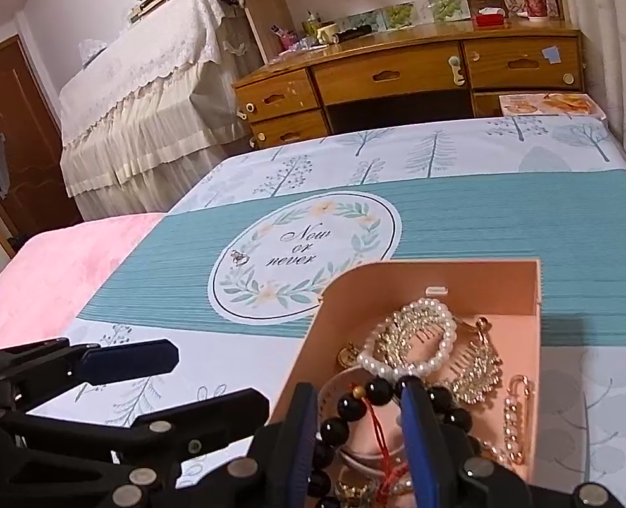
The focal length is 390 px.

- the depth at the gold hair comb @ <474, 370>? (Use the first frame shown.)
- Around 19.9cm
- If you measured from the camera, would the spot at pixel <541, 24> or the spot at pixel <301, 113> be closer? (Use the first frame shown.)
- The spot at pixel <541, 24>
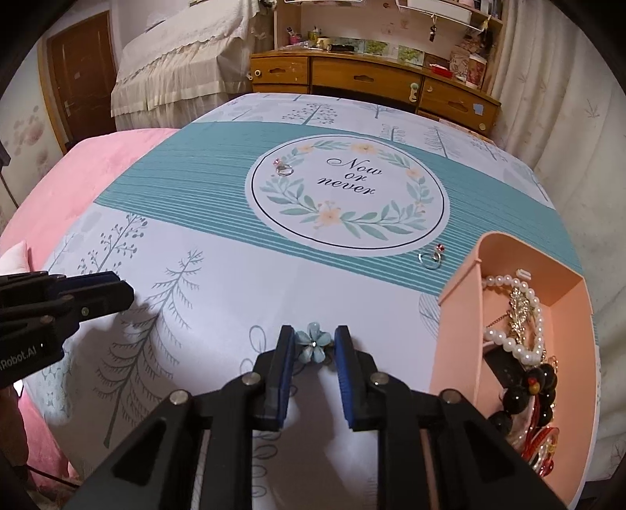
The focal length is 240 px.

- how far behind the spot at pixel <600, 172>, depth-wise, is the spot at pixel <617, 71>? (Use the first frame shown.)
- Around 29.6cm
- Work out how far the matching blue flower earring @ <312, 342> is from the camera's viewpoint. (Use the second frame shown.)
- Around 11.9cm
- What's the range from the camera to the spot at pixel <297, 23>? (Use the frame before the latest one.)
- Around 158.4cm
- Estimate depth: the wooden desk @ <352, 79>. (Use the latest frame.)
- Around 78.7cm
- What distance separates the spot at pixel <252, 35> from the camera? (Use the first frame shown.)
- Around 147.6cm
